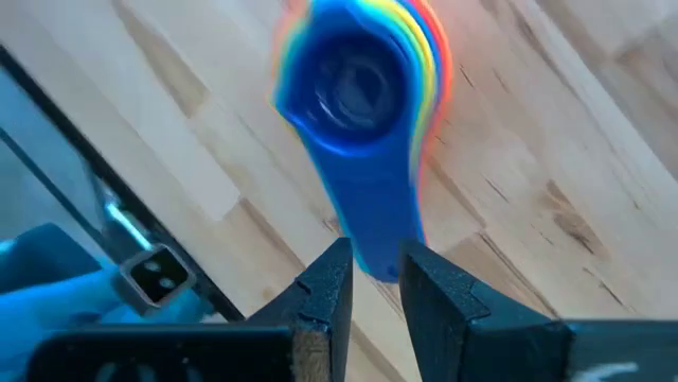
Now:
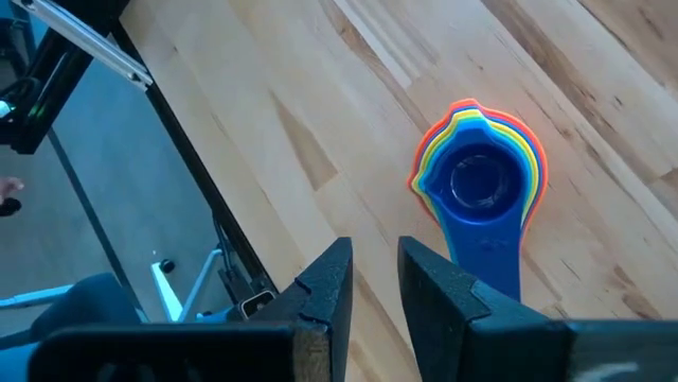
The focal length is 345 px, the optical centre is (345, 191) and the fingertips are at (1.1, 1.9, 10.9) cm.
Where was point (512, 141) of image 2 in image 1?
[391, 21]
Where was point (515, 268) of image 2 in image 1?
[408, 208]
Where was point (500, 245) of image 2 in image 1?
[387, 178]
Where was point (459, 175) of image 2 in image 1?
[329, 81]
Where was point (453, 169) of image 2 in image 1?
[318, 73]
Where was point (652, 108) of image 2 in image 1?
out of view
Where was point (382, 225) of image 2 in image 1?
[274, 154]
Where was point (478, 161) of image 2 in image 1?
[348, 59]
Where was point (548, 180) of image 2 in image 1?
[457, 72]
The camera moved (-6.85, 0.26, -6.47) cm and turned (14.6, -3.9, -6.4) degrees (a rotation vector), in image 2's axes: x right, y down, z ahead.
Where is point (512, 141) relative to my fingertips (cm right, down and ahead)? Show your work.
Match in image 1: (391, 21)
Lens distortion: small
Without the rotation = (391, 21) rotated by (-14.6, 3.9, 6.4) degrees = (423, 125)
Parallax in x = 423 - 512 = -89 px
Pixels from centre = 423 - 345 = 78 px
Depth = (focal length * move right - pixels from centre * move ahead) / parallax = (345 * (-6.85) - 78 * (-6.47)) / (-89) = (-2363.25 - (-504.66)) / (-89) = -1858.59 / (-89) = 20.9 cm
Right of the camera = (x - centre x) * depth / focal length = (512 - 345) * 20.9 / 345 = 10.1 cm
Down from the camera = (y - centre y) * depth / focal length = (141 - 191) * 20.9 / 345 = -3.0 cm
From the fingertips = (right, down, depth) - fingertips = (10.1, -3.0, 20.9) - (1.1, 1.9, 10.9) = (9.0, -4.9, 10.0) cm
Between the fingers? no
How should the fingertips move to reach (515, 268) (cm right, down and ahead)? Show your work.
Match in image 1: (408, 208)
Lens distortion: small
Without the rotation = (408, 208) rotated by (-14.6, 3.9, 6.4) degrees = (429, 309)
Parallax in x = 429 - 515 = -86 px
Pixels from centre = 429 - 345 = 84 px
Depth = (focal length * move right - pixels from centre * move ahead) / parallax = (345 * (-6.85) - 84 * (-6.47)) / (-86) = (-2363.25 - (-543.48)) / (-86) = -1819.77 / (-86) = 21.2 cm
Right of the camera = (x - centre x) * depth / focal length = (515 - 345) * 21.2 / 345 = 10.4 cm
Down from the camera = (y - centre y) * depth / focal length = (268 - 191) * 21.2 / 345 = 4.7 cm
From the fingertips = (right, down, depth) - fingertips = (10.4, 4.7, 21.2) - (1.1, 1.9, 10.9) = (9.3, 2.8, 10.3) cm
Between the fingers? no
